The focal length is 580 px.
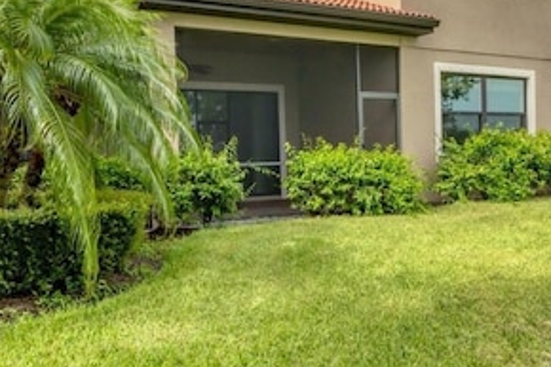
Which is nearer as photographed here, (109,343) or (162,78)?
(109,343)

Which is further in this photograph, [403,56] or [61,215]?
[403,56]

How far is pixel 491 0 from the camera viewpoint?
14.5 meters

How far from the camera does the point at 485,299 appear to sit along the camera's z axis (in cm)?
570

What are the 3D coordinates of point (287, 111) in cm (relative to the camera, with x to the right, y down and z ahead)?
(31, -198, 1608)

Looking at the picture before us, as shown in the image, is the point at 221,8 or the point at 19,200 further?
the point at 221,8

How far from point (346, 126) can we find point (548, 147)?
15.4ft

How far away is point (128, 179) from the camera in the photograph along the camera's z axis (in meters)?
8.96

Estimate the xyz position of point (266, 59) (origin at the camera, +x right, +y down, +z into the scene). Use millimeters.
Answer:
(-256, -3299, 15593)

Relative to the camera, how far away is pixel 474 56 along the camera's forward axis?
14369 mm

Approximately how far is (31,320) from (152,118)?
7.49 ft

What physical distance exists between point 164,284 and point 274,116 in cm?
1019

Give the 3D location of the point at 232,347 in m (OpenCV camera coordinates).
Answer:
(-0.33, 1.25, 4.45)

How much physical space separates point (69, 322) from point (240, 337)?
1.56 meters

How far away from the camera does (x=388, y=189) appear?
1142 centimetres

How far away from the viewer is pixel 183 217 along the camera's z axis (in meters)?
9.74

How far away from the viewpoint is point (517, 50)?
15.0 metres

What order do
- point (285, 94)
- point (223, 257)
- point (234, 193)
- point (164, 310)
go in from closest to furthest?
point (164, 310)
point (223, 257)
point (234, 193)
point (285, 94)

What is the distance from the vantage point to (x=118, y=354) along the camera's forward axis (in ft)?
14.0

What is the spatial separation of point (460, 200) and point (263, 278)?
788 centimetres

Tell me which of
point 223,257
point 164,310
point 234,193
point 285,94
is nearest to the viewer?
point 164,310

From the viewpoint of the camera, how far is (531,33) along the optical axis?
49.9ft

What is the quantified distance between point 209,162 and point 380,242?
3177mm
